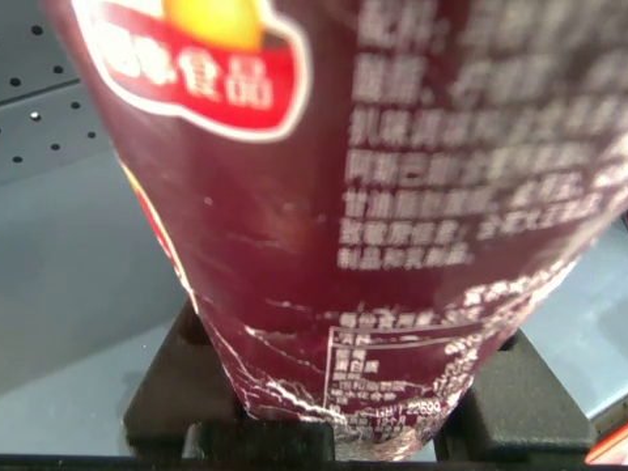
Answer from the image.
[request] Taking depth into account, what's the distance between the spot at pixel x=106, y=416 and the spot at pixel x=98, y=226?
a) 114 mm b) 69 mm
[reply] a)
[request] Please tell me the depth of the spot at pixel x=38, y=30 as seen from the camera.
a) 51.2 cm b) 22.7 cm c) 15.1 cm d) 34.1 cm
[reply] b)
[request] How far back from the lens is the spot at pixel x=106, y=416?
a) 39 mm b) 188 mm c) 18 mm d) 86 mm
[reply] b)
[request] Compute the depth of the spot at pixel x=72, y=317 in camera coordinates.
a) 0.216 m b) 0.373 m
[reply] a)
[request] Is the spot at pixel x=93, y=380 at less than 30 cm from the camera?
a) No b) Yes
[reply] b)
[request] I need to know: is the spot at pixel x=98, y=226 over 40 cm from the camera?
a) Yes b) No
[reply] b)
